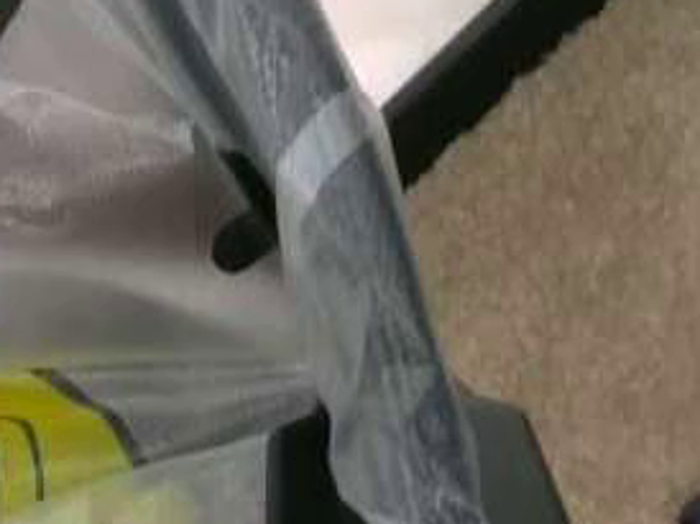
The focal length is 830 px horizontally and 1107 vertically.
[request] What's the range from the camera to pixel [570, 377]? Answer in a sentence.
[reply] Pixel [570, 377] appears at a camera distance of 17.0 inches.
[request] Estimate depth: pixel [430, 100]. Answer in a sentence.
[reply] In camera coordinates, pixel [430, 100] has a depth of 19.5 inches.
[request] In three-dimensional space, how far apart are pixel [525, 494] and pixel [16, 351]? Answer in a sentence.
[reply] The Euclidean distance from pixel [525, 494] to pixel [16, 351] measures 3.2 inches.
